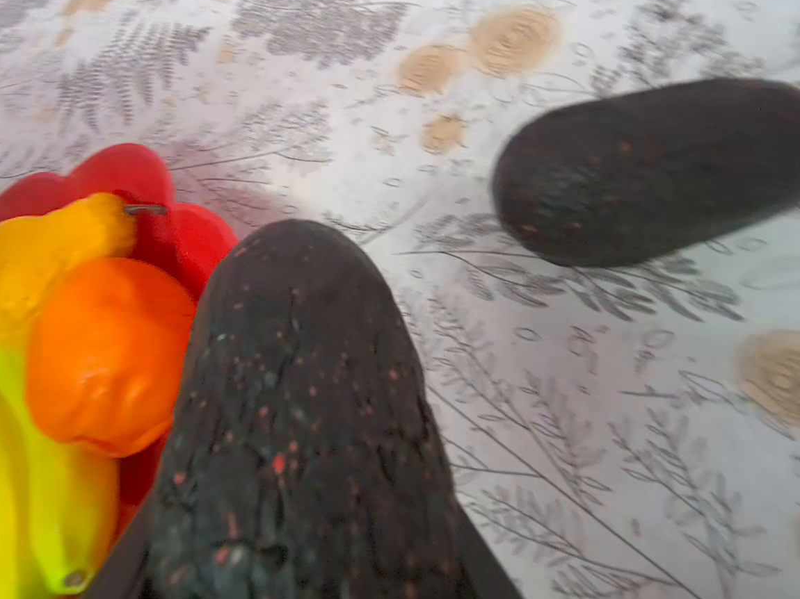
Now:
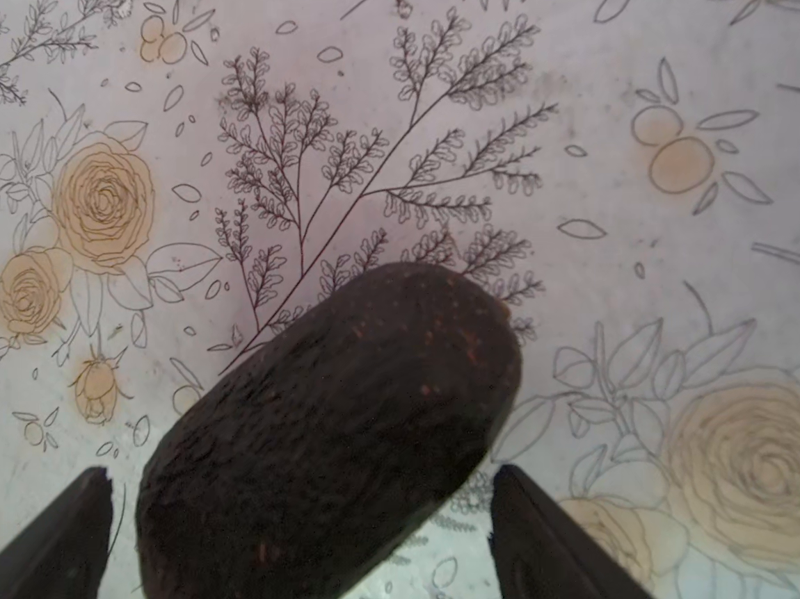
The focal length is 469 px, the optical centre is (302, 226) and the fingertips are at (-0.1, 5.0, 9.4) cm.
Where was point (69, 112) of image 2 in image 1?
out of view
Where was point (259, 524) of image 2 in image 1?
[630, 136]
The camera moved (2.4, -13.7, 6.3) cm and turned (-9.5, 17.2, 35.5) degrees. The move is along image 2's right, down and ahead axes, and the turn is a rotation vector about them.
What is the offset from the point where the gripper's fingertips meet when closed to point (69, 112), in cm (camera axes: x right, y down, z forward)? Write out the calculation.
Match in image 1: out of view, so can't triangulate
Estimated depth ≈ 15.7 cm
Right of the camera ≈ -7.8 cm
Down from the camera ≈ -3.6 cm
From the fingertips = (right, down, depth) - fingertips = (-7.8, -3.6, 15.7) - (-0.1, 5.0, 9.4) = (-7.7, -8.6, 6.3) cm
If I closed now, would that point be between the fingertips? no
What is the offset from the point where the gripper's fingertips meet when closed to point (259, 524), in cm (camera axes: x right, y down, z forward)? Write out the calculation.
Match in image 1: (630, 136)
Lens distortion: small
Corrected for the turn = (630, 136) rotated by (9.5, -17.2, -35.5) degrees = (351, -55)
Shift in y = -55 - 524 = -579 px
Pixels from centre = -55 - 226 = -281 px
Depth = (focal length * move down - pixels from centre * move ahead) / shift = (469 * (-13.7) - (-281) * 6.3) / (-579) = (-6425.3 - (-1770.3)) / (-579) = -4655 / (-579) = 8.0 cm
Right of the camera ≈ -0.7 cm
Down from the camera ≈ 4.8 cm
From the fingertips = (right, down, depth) - fingertips = (-0.7, 4.8, 8.0) - (-0.1, 5.0, 9.4) = (-0.6, -0.2, -1.4) cm
If I closed now, would that point be between the fingertips? yes
